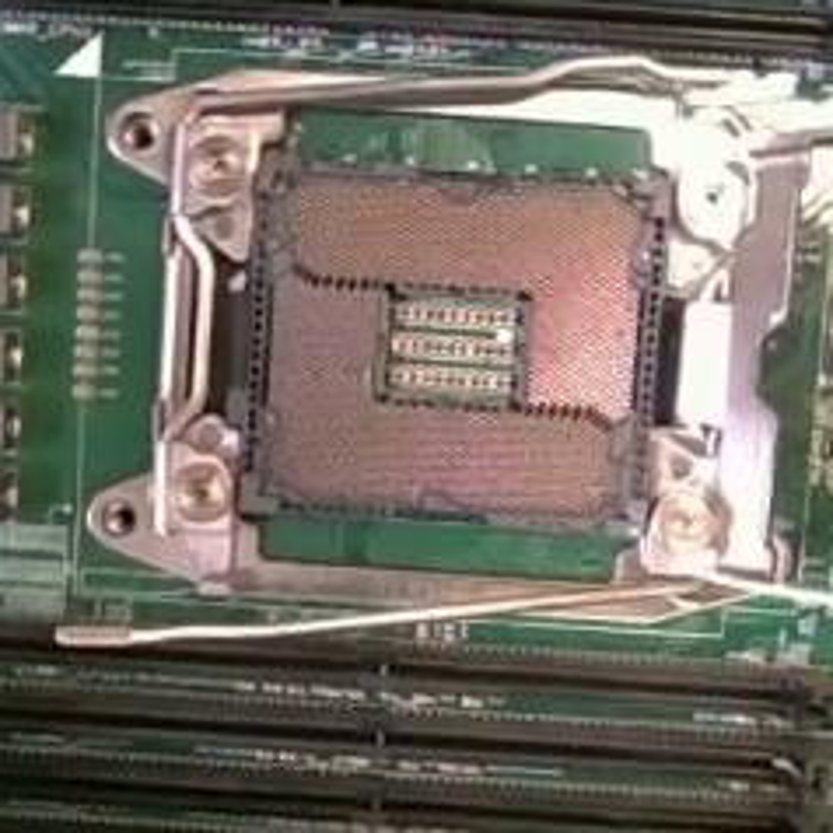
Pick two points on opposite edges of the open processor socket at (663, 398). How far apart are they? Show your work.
Actual size: about 7.4 cm
Edges: (653, 594), (682, 70)
Apparent size = sqrt((682 - 653)^2 + (594 - 70)^2) = 525 px
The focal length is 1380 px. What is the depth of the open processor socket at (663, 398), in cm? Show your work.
Distance = focal length * actual size / apparent size = 1380 * 7.4 / 525 = 19.5 cm
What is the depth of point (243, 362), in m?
0.200
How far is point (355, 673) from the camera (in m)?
0.200
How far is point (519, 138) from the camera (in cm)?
19.7
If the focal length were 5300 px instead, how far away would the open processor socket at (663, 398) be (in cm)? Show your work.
Distance = focal length * actual size / apparent size = 5300 * 7.4 / 525 = 74.7 cm
